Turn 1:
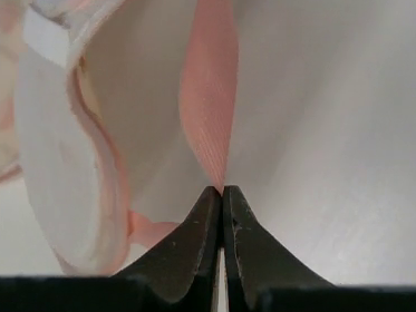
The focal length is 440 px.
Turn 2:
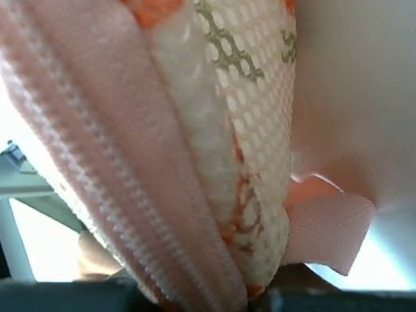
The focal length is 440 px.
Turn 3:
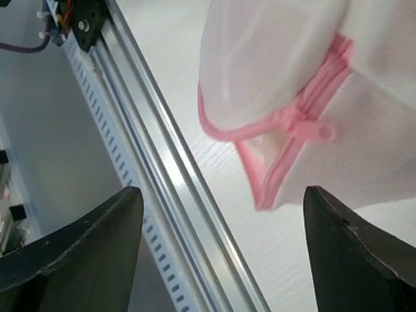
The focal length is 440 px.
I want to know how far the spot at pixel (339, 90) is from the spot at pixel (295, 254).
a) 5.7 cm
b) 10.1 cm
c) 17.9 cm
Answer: c
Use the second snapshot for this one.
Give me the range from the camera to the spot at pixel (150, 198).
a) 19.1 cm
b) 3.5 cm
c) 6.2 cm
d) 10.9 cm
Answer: c
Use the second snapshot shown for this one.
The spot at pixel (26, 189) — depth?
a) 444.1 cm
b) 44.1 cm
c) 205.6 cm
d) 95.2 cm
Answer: d
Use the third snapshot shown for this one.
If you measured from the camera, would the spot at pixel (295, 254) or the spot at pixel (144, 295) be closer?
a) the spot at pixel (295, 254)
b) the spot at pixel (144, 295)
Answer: a
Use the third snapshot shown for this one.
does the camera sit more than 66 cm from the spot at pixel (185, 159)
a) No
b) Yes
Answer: a
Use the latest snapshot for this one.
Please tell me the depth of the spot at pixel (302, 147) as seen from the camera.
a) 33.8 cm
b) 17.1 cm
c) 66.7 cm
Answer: b
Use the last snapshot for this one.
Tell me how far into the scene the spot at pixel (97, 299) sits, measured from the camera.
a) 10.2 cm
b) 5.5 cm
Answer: a
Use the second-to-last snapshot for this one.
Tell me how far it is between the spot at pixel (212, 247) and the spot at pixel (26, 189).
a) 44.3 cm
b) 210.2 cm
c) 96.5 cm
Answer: c
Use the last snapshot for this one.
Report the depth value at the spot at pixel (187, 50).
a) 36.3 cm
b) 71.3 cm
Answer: a
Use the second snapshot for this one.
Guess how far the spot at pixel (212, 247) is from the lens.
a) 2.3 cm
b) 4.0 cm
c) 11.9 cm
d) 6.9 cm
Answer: d
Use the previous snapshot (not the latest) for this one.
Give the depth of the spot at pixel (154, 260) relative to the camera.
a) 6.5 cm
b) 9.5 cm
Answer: a
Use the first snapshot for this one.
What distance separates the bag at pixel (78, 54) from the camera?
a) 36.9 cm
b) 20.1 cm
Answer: b
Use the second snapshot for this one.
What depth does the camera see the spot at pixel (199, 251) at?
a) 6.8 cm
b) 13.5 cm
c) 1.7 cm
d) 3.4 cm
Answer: a
